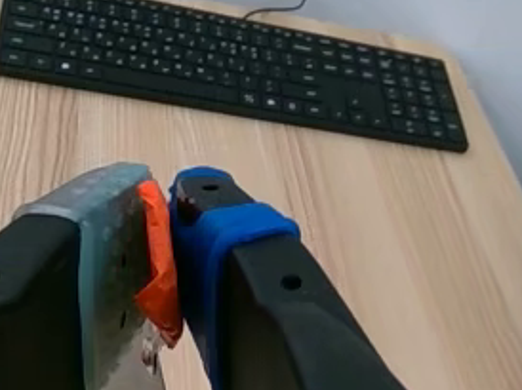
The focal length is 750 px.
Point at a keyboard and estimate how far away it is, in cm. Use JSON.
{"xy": [73, 37], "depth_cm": 60.0}
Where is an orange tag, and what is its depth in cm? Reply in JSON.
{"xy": [157, 299], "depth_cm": 11.7}
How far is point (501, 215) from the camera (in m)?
0.630
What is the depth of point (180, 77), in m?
0.608
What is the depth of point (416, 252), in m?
0.572
